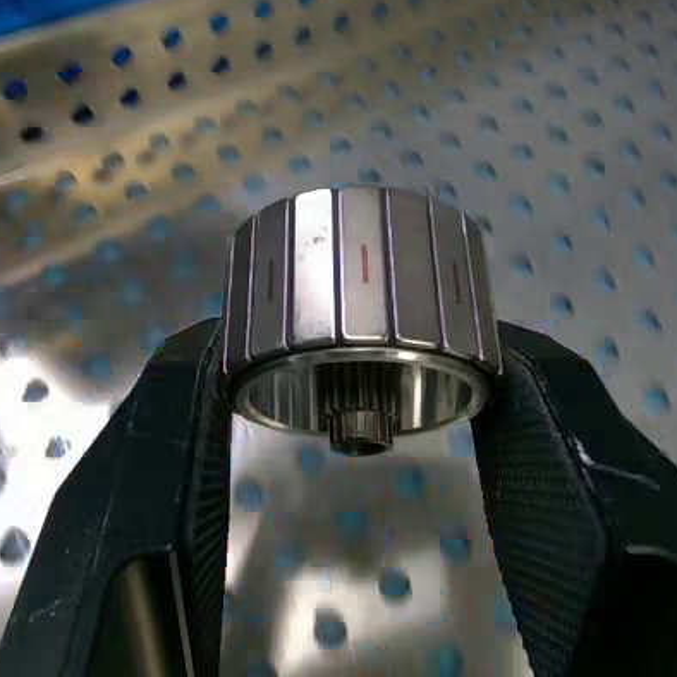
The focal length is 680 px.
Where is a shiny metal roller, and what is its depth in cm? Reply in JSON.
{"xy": [361, 341], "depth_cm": 7.3}
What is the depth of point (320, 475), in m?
0.142
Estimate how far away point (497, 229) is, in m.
0.182
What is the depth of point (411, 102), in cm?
21.3
